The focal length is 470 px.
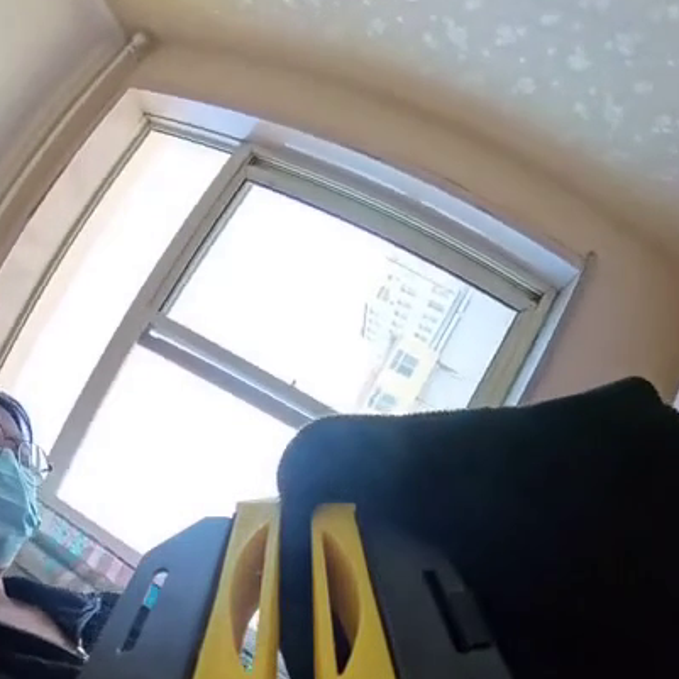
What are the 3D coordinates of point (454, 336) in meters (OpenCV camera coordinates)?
(0.416, -0.025, 1.738)

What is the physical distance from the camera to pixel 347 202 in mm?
1897

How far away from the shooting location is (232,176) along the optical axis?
1948 millimetres

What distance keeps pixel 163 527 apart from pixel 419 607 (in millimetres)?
1746

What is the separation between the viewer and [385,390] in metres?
1.682

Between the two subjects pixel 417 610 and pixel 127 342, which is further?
pixel 127 342

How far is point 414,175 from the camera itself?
1676 mm

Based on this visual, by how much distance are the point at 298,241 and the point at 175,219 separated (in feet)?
1.793

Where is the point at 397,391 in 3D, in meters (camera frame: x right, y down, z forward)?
(0.204, 0.179, 1.679)

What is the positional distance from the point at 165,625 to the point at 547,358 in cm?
156.4

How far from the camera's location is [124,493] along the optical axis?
1633mm

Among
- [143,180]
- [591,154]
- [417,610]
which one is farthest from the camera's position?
[143,180]

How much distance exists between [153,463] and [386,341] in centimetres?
98.6

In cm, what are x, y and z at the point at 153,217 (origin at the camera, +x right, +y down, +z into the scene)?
(-77.6, -56.8, 199.5)

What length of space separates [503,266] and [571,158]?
0.463 m

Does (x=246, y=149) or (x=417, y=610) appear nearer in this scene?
(x=417, y=610)

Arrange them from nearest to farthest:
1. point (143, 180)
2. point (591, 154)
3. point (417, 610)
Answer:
point (417, 610) < point (591, 154) < point (143, 180)

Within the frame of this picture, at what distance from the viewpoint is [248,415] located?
167.8cm

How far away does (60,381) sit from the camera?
182.5 cm

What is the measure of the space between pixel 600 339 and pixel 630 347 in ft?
0.366

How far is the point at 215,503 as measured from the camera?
157.6cm

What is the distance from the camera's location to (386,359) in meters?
1.720

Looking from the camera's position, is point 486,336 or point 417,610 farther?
point 486,336
